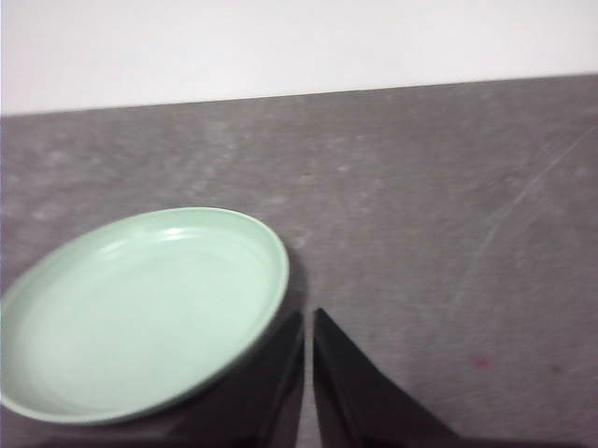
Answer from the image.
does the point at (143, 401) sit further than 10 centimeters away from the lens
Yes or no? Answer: yes
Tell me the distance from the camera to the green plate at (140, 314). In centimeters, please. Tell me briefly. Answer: About 30.5 centimeters from the camera.
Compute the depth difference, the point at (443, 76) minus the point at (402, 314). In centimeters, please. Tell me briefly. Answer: Roughly 38.5 centimeters farther from the camera.
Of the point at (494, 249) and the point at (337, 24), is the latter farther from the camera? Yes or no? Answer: yes
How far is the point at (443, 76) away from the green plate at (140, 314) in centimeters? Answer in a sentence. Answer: The distance is about 57.2 centimeters.
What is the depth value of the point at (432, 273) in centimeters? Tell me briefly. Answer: About 30.6 centimeters from the camera.
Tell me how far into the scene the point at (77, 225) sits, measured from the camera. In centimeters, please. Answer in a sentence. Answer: Its depth is about 42.5 centimeters.
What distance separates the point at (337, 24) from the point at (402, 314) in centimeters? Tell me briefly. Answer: roughly 51.1 centimeters
